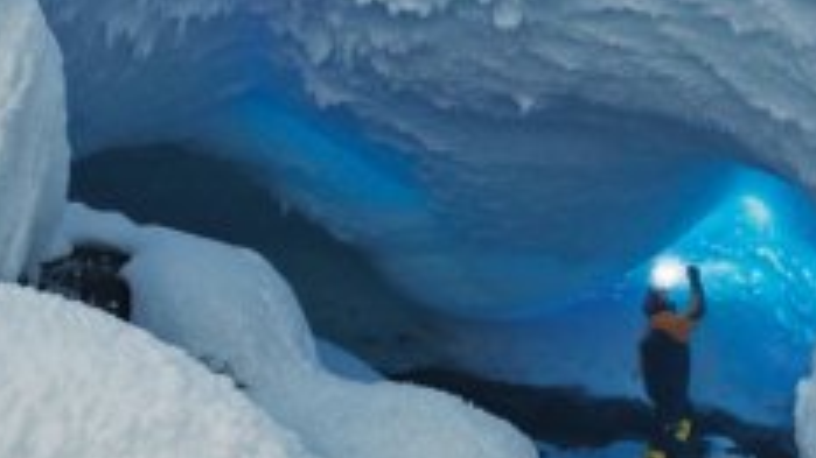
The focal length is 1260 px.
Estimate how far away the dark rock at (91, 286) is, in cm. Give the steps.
Endpoints: (39, 270), (133, 305)
Actual size ~ 33.8 cm
Size in pixels = sqrt((133 - 39)**2 + (305 - 270)**2) = 100 px
Distance = focal length * actual size / size in pixels = 1260 * 33.8 / 100 = 425.9 cm
